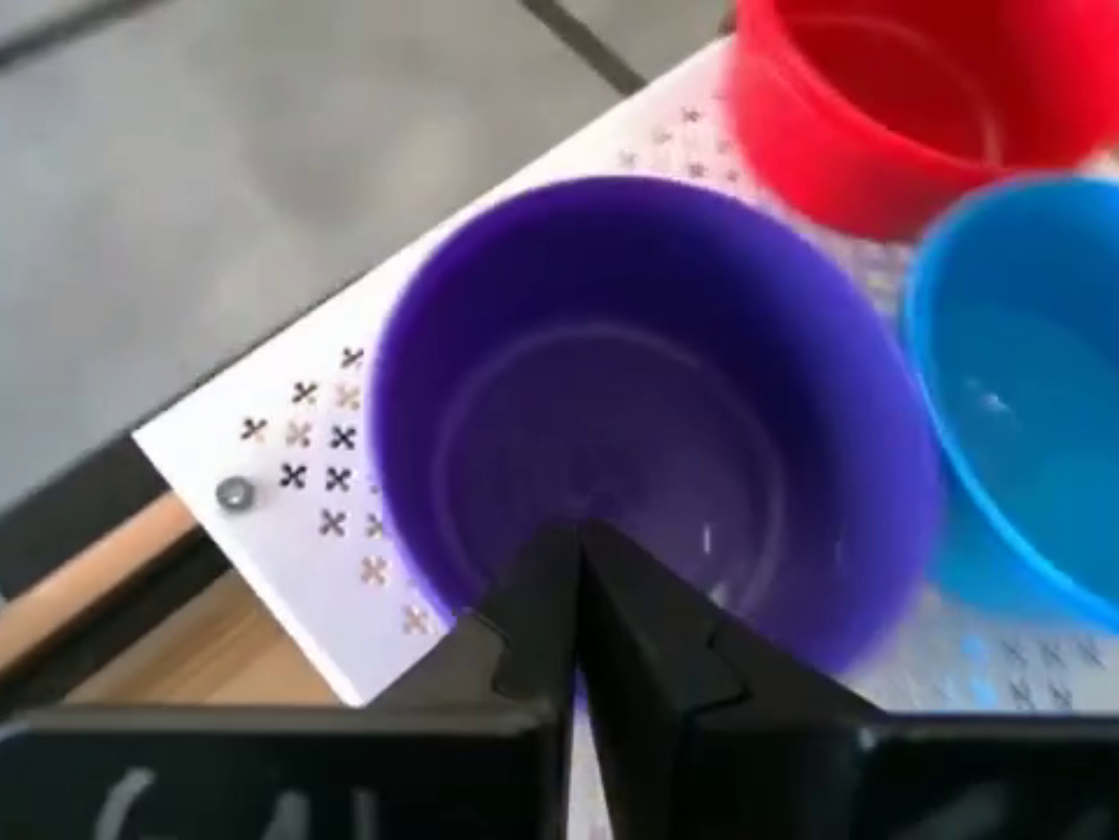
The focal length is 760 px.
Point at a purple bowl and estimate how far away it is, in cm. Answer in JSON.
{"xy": [639, 372], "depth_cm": 19.1}
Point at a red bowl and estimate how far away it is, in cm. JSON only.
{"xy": [910, 101], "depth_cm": 25.0}
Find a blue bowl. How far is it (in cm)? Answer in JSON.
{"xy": [1080, 323], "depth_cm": 20.8}
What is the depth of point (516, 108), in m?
1.522
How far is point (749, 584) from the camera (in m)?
0.175
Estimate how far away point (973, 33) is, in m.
0.248
